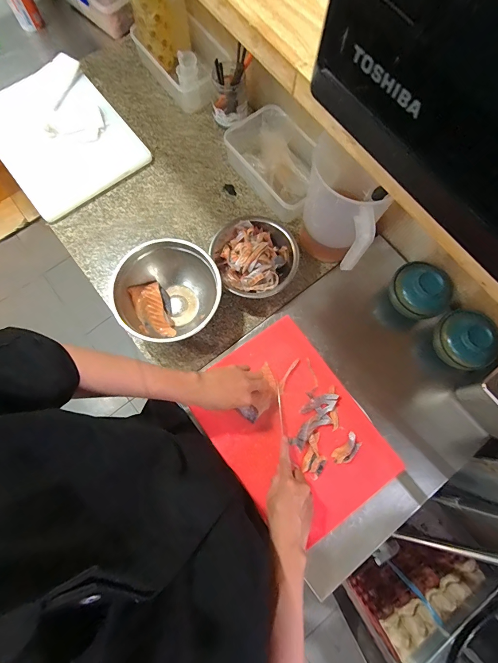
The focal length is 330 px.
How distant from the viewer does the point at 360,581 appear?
1.128m

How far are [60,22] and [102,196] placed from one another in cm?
66.6

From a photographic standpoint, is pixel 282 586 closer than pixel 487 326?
Yes

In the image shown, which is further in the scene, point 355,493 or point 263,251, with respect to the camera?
point 263,251

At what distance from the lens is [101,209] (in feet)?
2.687

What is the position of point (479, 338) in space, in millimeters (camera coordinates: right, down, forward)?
(449, 14, 646)

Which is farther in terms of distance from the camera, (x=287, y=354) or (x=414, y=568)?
(x=414, y=568)

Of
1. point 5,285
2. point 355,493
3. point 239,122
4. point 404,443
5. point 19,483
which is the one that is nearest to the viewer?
point 19,483

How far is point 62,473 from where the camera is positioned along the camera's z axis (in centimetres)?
28.9

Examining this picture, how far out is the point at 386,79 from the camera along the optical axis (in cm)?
14.1

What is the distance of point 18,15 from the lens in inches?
39.49

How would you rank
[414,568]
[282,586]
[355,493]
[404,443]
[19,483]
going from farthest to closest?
1. [414,568]
2. [404,443]
3. [355,493]
4. [282,586]
5. [19,483]

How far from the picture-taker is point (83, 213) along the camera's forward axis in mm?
812

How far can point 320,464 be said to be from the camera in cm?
63.9

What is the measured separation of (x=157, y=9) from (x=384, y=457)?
3.865 feet

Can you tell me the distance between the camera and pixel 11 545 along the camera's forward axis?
213 mm

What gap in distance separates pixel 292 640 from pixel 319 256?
27.00 inches

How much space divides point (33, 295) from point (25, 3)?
4.065 feet

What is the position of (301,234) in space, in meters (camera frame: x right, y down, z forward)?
(0.126, -0.232, 0.793)

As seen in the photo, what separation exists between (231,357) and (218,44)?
885mm

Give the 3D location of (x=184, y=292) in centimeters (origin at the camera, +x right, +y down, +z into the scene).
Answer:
(-14.6, -8.9, 75.3)

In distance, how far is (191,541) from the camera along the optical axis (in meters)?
0.348

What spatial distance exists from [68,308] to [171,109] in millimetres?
1258
